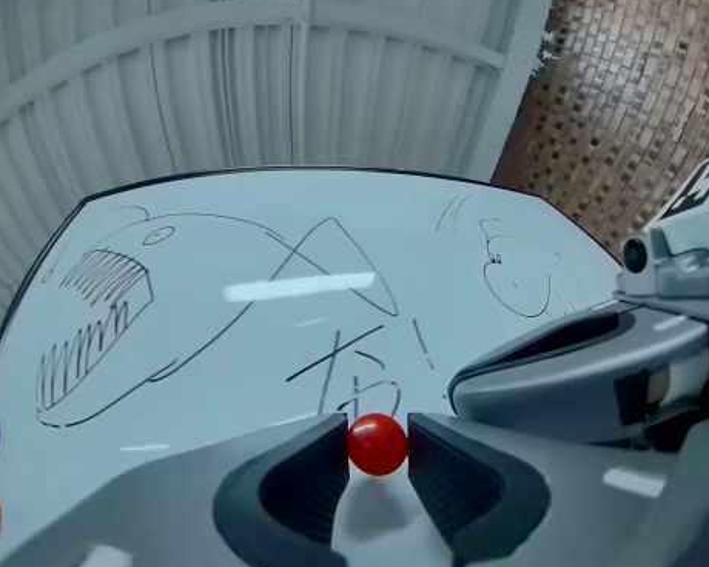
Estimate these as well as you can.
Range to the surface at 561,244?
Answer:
It's 394 millimeters away.
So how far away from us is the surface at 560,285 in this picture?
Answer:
272 millimeters from the camera.
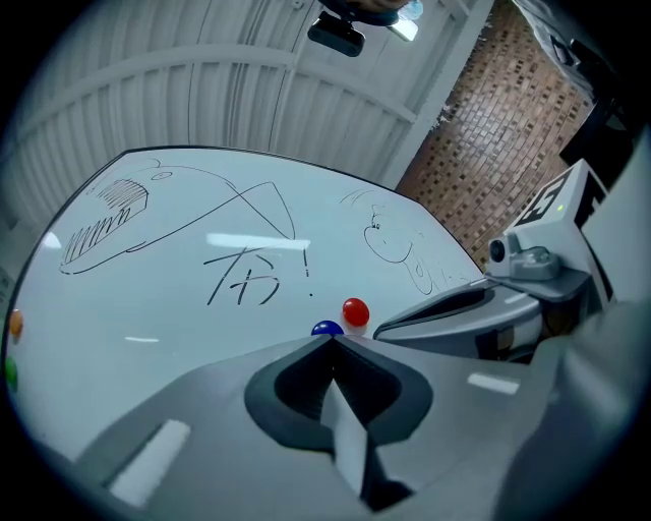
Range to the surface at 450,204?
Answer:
It's 1133 millimeters away.
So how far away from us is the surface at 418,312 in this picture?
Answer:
95 millimeters from the camera.
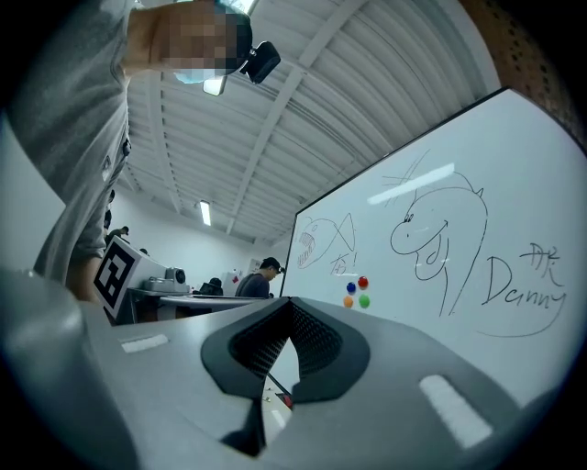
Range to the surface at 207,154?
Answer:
It's 2095 millimeters away.
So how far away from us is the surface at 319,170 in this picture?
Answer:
1938 millimeters from the camera.
